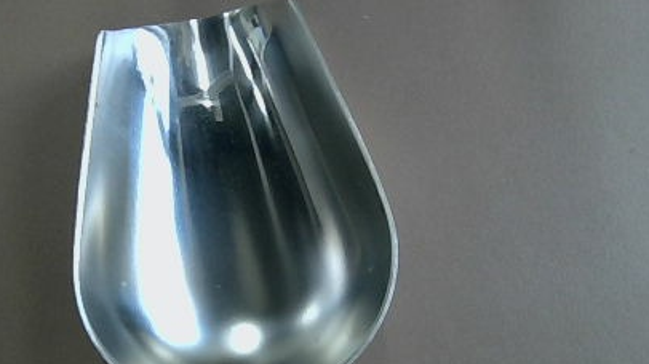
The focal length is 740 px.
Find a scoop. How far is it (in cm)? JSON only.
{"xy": [234, 265], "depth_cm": 23.9}
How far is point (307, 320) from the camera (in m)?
0.23
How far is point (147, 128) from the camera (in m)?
0.25
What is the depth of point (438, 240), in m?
0.26
